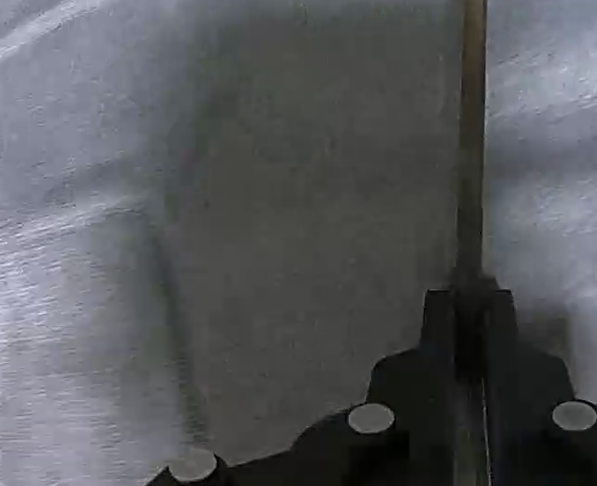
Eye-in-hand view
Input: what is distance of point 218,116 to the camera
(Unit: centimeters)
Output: 14.7
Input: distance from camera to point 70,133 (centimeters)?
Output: 15.7
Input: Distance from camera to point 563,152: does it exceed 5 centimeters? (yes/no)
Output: yes
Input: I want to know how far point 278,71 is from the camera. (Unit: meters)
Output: 0.145
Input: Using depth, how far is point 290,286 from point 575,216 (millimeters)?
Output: 71
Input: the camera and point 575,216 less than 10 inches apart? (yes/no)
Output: yes
